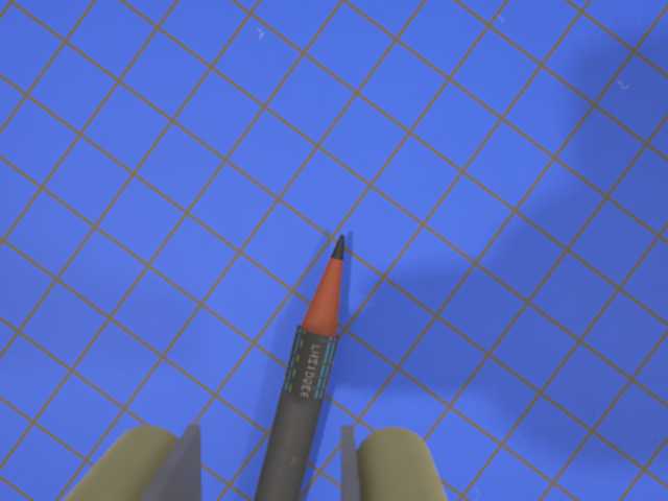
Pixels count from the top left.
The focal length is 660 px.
Prompt: In this image, is point (414, 357) over 11 cm away from the camera? Answer yes or no.
Response: yes

Prompt: Please report the distance between the lens and point (40, 248). (in cm) No need to be exact.
Response: Somewhere near 17 cm.

Prompt: Distance between point (400, 85) and the marker at pixel (303, 389) please
(in cm) No need to be exact.
Response: It comes to 8 cm.

Prompt: Find the distance between the marker at pixel (303, 389) and the camera. (in cm) No need to be exact.
Response: Approximately 16 cm.

Prompt: What's the range from the camera to point (177, 169)? (in cm) No need to be exact.
Response: Roughly 17 cm.

